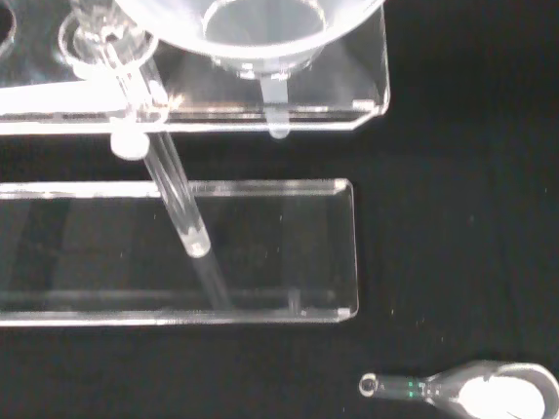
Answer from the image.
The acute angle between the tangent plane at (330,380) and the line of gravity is 90 degrees.
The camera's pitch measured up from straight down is 30 degrees.
